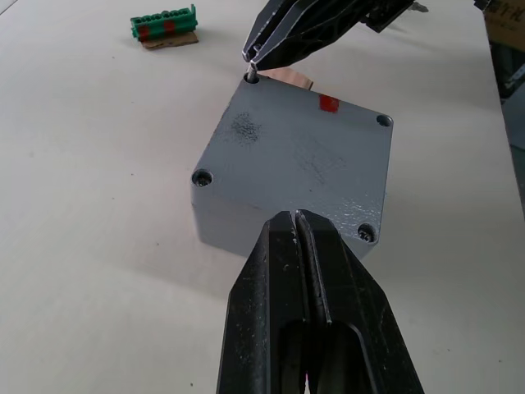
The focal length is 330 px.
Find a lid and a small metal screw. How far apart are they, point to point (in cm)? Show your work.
Lid: pixel (303, 157), depth ≈ 13.9 cm
Small metal screw: pixel (252, 74), depth ≈ 15.4 cm
Offset across the image ≈ 4.7 cm
Depth offset = 15.4 - 13.9 = 1.5 cm
Total distance = √(offset across the image² + depth offset²) = √(4.7² + 1.5²) = 4.9 cm
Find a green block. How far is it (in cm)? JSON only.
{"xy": [165, 23], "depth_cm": 23.8}
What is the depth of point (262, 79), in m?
0.156
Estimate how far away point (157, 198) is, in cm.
18.3
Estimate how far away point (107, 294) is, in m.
0.155
